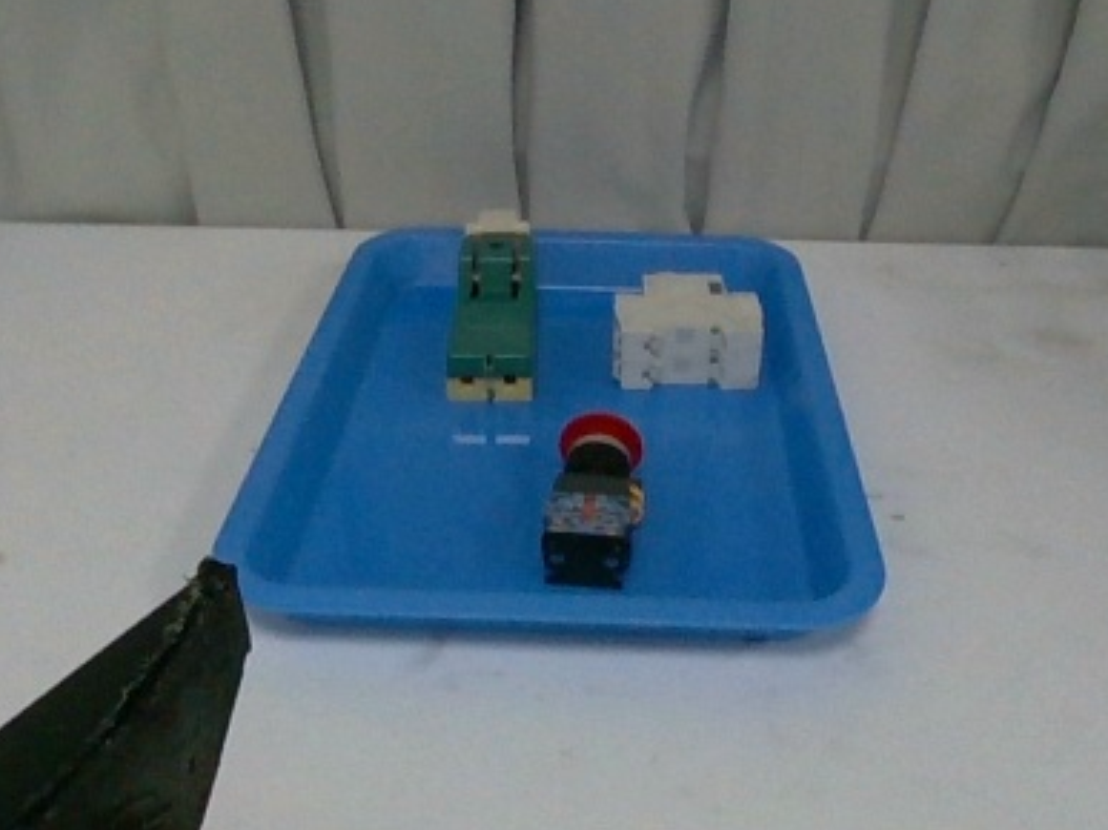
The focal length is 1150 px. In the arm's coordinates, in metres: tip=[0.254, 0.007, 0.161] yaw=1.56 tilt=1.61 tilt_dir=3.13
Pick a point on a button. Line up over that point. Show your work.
Button: at (594, 496)
Where the gripper would land: below the image
Error right in the image ~ 0.000 m
Error up in the image ~ 0.318 m
Image right, in the arm's axes = (cos(yaw), sin(yaw)) = (cos(1.56), sin(1.56)) = (0.011, 1.000)
Image up, in the arm's axes = (-sin(yaw), cos(yaw)) = (-1.000, 0.011)
Move = error right * image right + error up * image up = 0.000 * (0.011, 1.000) + 0.318 * (-1.000, 0.011) = (-0.318, 0.003) m
Target = tip + move = (0.254, 0.007) + (-0.318, 0.003) = (-0.064, 0.010) m
Length of the move = sqrt((-0.318)**2 + 0.003**2) = 0.318 m
Lined up before moving (within 0.02 m)? 0.318 >= 0.02, so no
